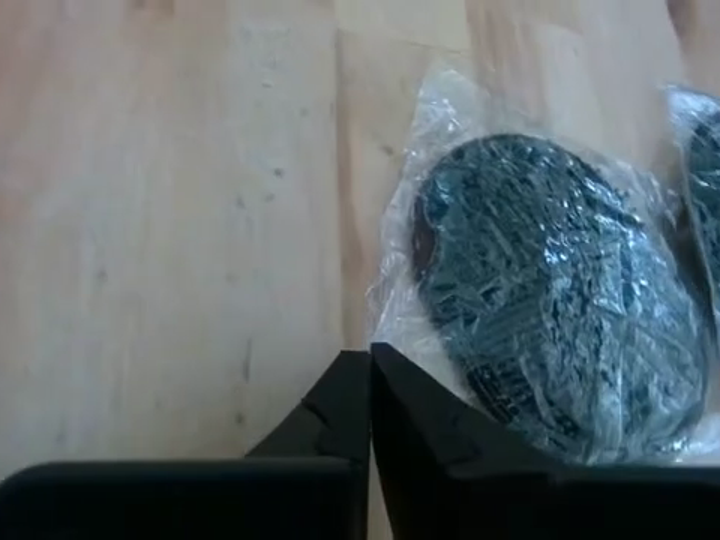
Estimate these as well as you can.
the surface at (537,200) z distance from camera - 5 in
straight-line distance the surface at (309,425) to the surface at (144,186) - 3 in
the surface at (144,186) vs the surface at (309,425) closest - the surface at (309,425)
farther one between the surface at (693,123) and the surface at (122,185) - the surface at (693,123)
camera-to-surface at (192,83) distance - 5 in
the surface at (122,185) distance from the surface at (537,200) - 4 in
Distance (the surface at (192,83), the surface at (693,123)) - 6 in
